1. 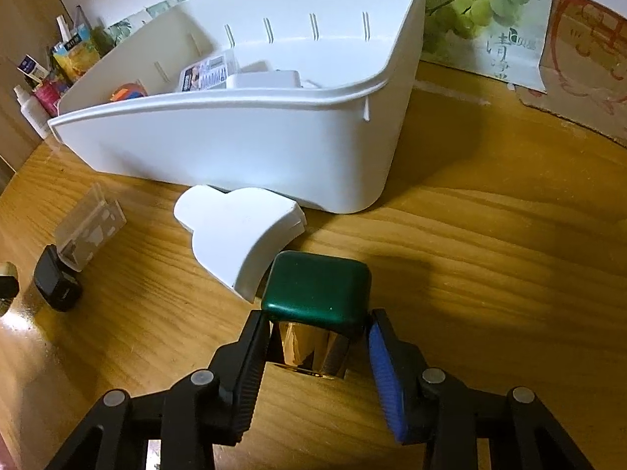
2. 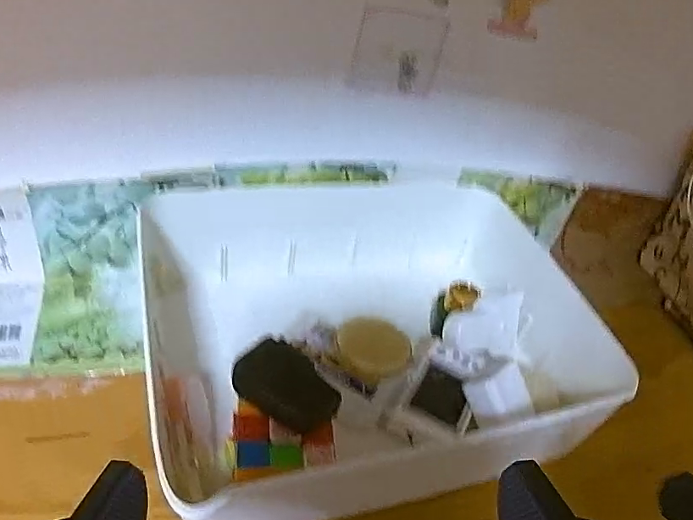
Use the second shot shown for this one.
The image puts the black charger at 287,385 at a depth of 283 millimetres.
